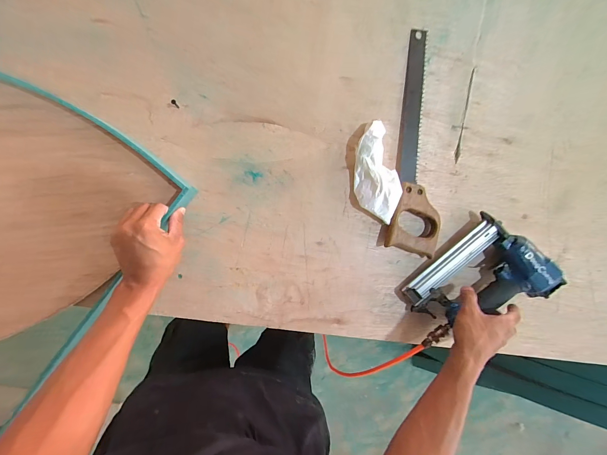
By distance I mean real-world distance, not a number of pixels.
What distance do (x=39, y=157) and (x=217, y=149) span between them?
26.3 centimetres

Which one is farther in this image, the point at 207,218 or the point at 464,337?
the point at 207,218

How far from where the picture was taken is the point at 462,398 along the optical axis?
383 mm

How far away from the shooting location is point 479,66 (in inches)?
19.71

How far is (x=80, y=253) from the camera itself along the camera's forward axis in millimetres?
459

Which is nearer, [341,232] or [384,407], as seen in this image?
[341,232]

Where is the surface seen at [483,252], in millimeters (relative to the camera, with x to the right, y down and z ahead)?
(318, 45, 505)

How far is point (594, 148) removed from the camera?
20.64 inches

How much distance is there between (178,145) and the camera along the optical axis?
474 mm

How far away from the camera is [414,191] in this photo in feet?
1.586

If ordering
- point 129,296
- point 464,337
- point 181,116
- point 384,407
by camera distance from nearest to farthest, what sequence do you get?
point 129,296 → point 464,337 → point 181,116 → point 384,407

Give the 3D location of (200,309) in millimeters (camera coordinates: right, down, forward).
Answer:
(-182, 144, 501)

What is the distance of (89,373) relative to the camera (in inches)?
11.72

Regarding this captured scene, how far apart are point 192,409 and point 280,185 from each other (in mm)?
362

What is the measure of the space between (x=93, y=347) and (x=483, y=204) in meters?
0.622

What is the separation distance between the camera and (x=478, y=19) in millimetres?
498

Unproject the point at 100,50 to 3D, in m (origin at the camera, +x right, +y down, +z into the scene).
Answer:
(-0.321, -0.281, 0.452)

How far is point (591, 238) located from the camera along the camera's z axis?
1.723ft

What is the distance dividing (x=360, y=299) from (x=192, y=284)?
29.9 centimetres

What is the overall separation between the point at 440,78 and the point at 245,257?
0.460 meters

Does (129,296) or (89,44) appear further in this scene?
(89,44)

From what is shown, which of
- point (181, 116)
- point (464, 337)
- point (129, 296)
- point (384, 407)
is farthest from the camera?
point (384, 407)

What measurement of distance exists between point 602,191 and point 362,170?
0.479m
